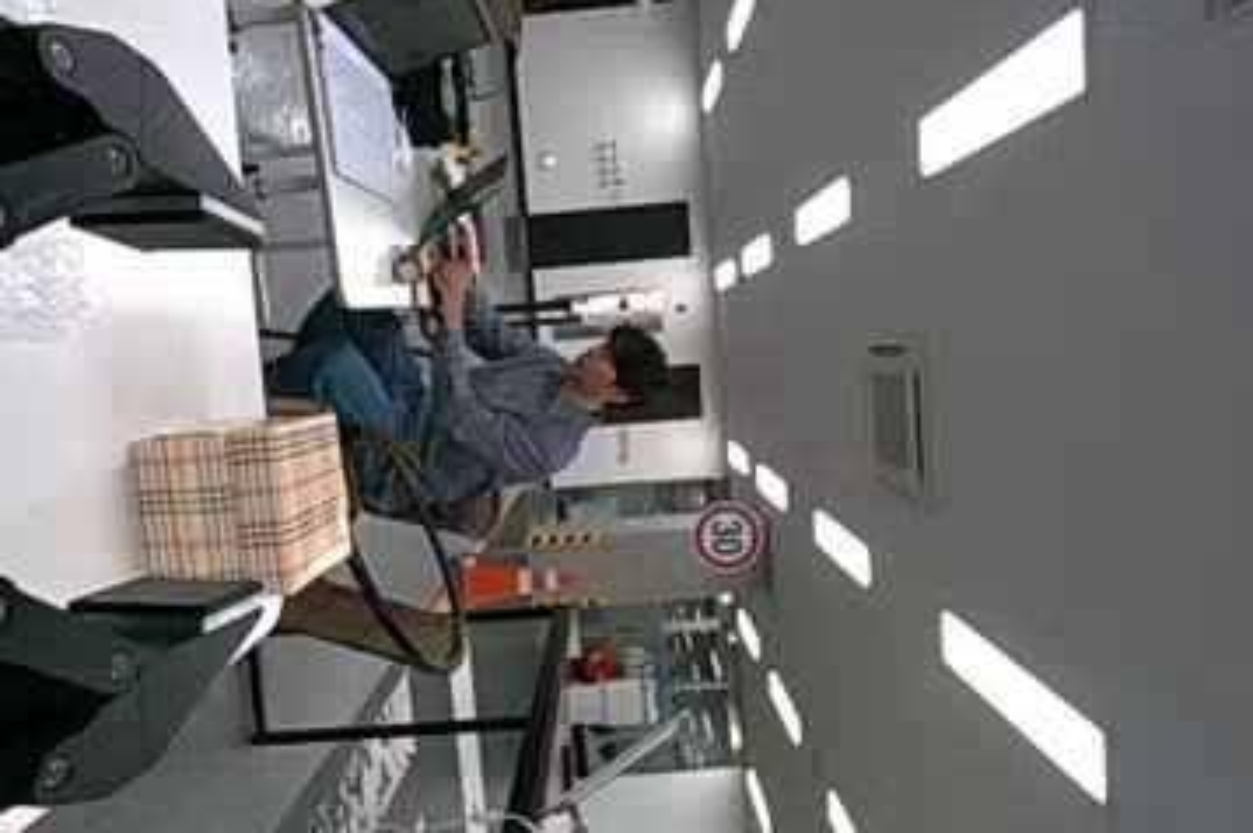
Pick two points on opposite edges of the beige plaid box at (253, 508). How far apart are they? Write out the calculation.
Actual span ≈ 12.7 cm
Opposite edges: (140, 521), (345, 498)
Span in pixels = √((345 − 140)² + (521 − 498)²) = 206 px
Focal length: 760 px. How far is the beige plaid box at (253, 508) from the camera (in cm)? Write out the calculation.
Distance = focal length × actual span / span in pixels = 760 × 12.7 / 206 = 46.9 cm
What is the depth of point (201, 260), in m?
0.556
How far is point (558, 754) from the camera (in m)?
1.377
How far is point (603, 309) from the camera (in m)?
8.618
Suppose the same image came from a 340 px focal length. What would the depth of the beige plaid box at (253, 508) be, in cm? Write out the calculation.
Distance = focal length × actual span / span in pixels = 340 × 12.7 / 206 = 21.0 cm
